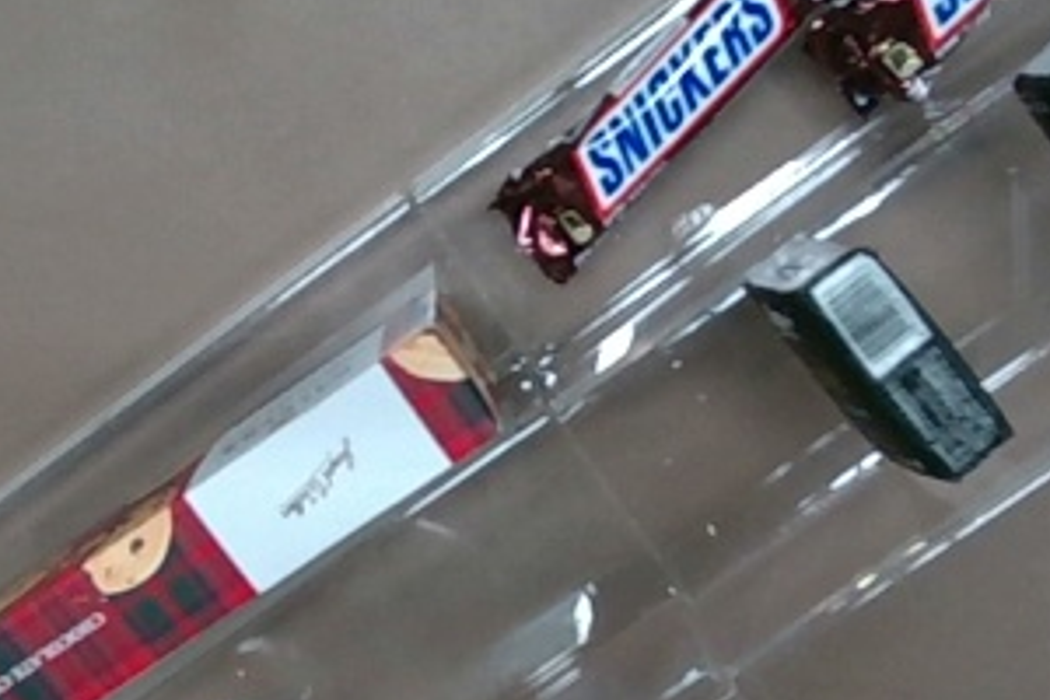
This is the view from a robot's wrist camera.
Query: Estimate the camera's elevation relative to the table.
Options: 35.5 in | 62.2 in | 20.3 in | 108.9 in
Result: 20.3 in
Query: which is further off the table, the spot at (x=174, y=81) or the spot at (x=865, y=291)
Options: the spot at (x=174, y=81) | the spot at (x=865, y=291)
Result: the spot at (x=865, y=291)
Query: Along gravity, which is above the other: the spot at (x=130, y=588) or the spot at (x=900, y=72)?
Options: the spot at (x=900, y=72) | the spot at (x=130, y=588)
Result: the spot at (x=130, y=588)
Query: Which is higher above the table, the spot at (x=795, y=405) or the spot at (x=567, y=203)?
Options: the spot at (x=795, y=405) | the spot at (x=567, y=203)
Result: the spot at (x=567, y=203)
